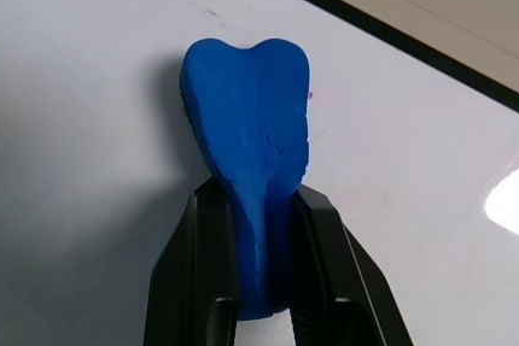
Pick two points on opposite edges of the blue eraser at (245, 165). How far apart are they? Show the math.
Physical span ≈ 7.3 cm
Opposite edges: (245, 48), (245, 320)
Span in pixels = 320 − 48 = 272 px
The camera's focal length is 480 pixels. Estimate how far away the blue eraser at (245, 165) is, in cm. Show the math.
Distance = focal length × physical span / span in pixels = 480 × 7.3 / 272 = 12.9 cm
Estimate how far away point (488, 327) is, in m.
0.156
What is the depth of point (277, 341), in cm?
14.8
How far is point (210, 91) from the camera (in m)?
0.123
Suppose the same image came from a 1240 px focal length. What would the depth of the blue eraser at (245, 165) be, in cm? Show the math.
Distance = focal length × physical span / span in pixels = 1240 × 7.3 / 272 = 33.3 cm
